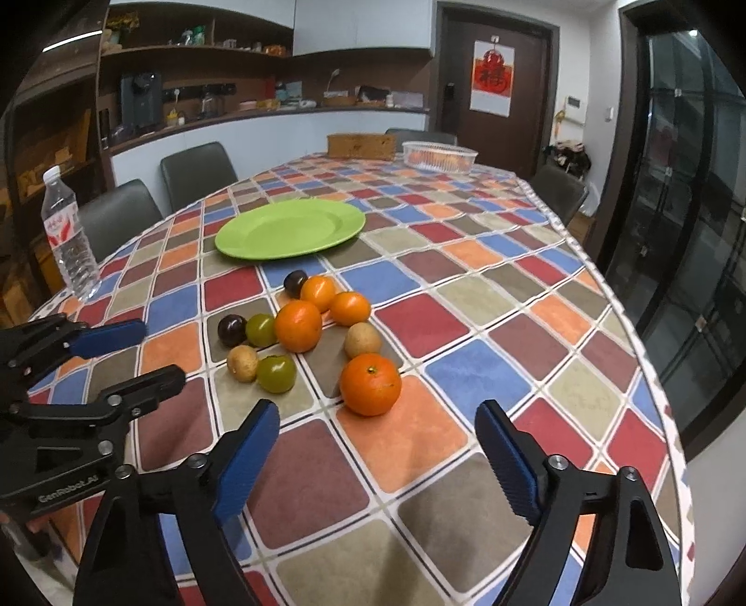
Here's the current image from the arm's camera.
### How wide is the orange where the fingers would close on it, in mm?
40 mm

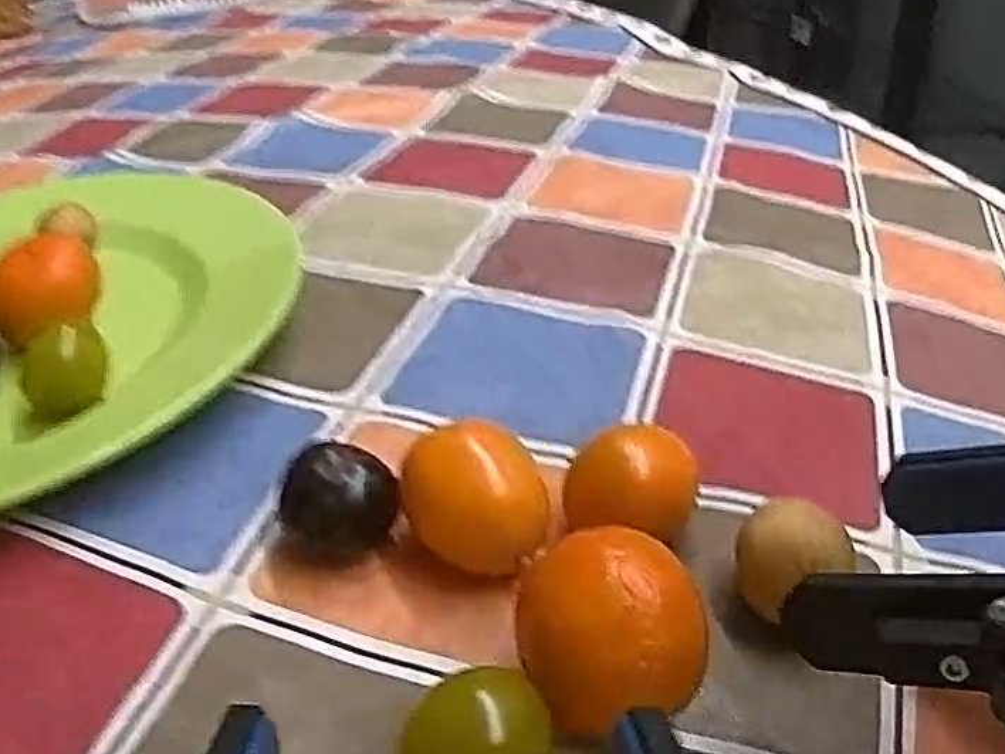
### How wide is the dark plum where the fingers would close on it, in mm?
27 mm

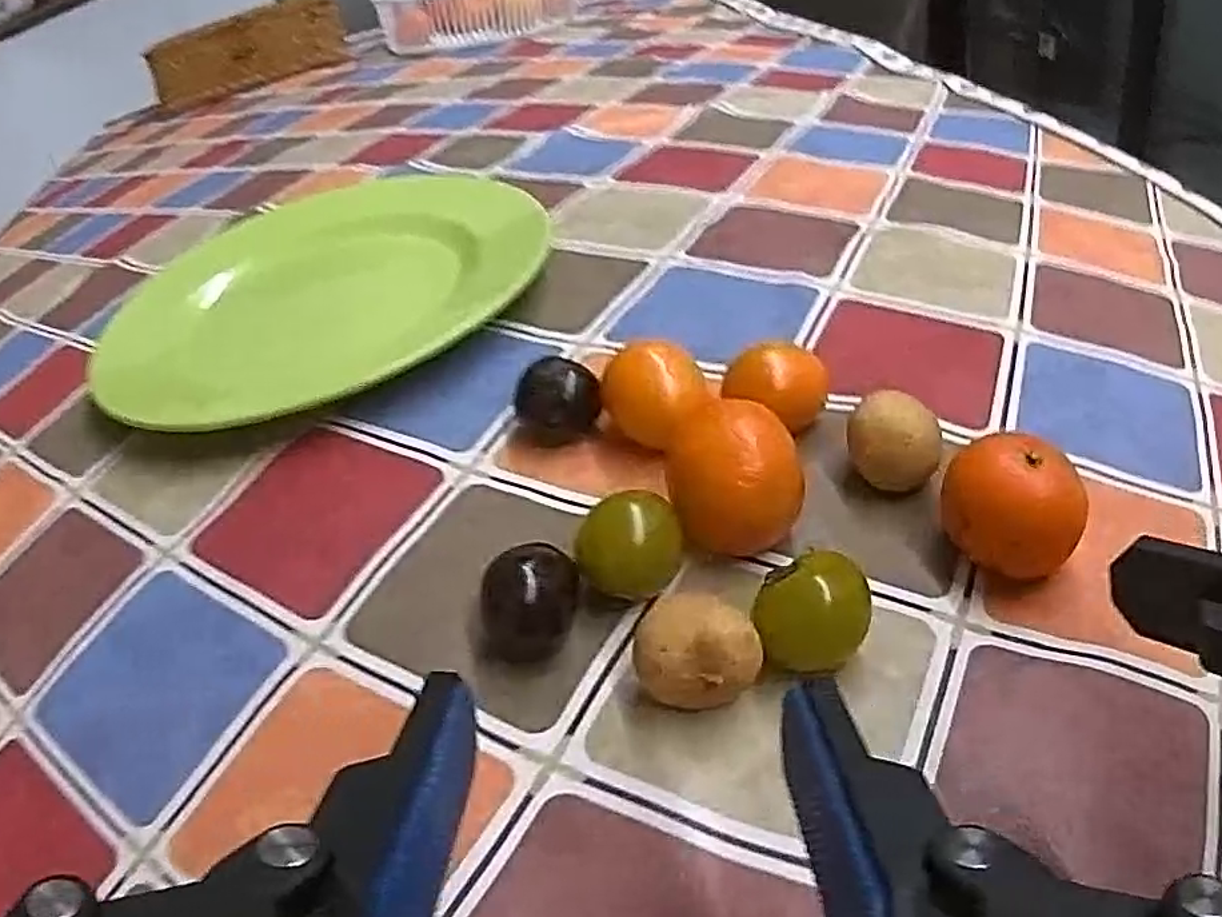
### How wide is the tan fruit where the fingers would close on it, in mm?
28 mm

